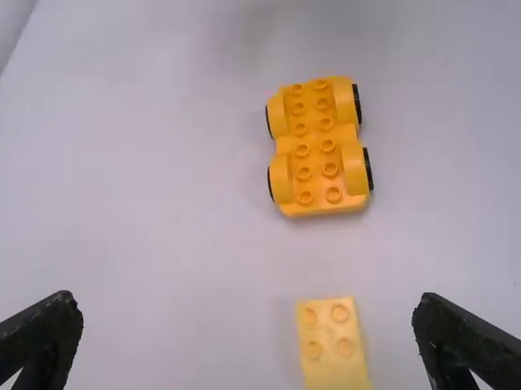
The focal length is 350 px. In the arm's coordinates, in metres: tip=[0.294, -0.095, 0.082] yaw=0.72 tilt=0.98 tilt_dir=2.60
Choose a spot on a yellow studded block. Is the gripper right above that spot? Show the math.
Yellow studded block: pixel (334, 364)
Where the gripper would land: (327, 332)
Gap right in the picture ≈ 0.002 m
Gap up in the picture ≈ -0.015 m
Picture right, in the arm's axes = (cos(yaw), sin(yaw)) = (cos(0.72), sin(0.72)) = (0.752, 0.659)
Picture up, in the arm's axes = (-sin(yaw), cos(yaw)) = (-0.659, 0.752)
Move = gap right × picture right + gap up × picture up = 0.002 × (0.752, 0.659) + (-0.015) × (-0.659, 0.752) = (0.011, -0.010) m
Target = tip + move = (0.294, -0.095) + (0.011, -0.010) = (0.305, -0.105) m
Length of the move = √(0.011² + (-0.010)²) = 0.015 m
Lined up (within 0.02 m)? 0.015 < 0.02, so yes
